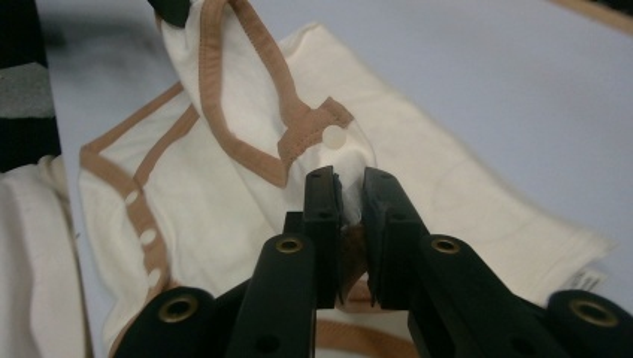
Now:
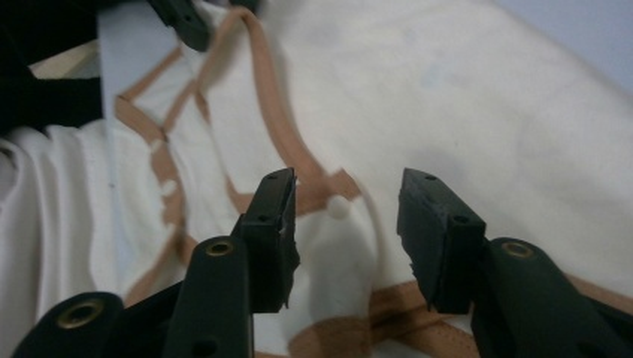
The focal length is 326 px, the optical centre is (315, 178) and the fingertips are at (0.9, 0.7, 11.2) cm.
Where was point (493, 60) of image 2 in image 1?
[412, 141]
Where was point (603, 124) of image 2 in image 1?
[482, 190]
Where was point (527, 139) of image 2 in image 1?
[438, 198]
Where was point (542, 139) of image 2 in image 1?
[447, 198]
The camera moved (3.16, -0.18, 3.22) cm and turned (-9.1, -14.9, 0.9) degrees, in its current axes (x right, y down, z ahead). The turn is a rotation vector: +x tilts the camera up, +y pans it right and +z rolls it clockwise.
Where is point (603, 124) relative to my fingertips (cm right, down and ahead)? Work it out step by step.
Same point in image 1: (482, 190)
Lens distortion: small
With the camera's turn undone = (482, 190) rotated by (9.1, 14.9, -0.9) degrees = (611, 131)
Shift in x = 611 − 603 = 8 px, too small to triangulate
Estimated depth ≈ 13.4 cm
Right of the camera ≈ 12.0 cm
Down from the camera ≈ -2.2 cm
Offset = (right, down, depth) − fingertips = (12.0, -2.2, 13.4) − (0.9, 0.7, 11.2) = (11.1, -2.9, 2.2) cm
Would the fingertips close on that exact spot? no
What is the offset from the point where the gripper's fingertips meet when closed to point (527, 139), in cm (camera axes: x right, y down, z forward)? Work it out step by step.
Same point in image 1: (438, 198)
Lens distortion: small, but the shift is too small to rely on once the turn is undone
Estimated depth ≈ 13.8 cm
Right of the camera = (x − centre x) × depth / focal length = (527 − 315) × 13.8 / 326 = 9.0 cm
Down from the camera = (y − centre y) × depth / focal length = (139 − 178) × 13.8 / 326 = -1.7 cm
Offset = (right, down, depth) − fingertips = (9.0, -1.7, 13.8) − (0.9, 0.7, 11.2) = (8.1, -2.4, 2.6) cm
Would the fingertips close on that exact spot? no
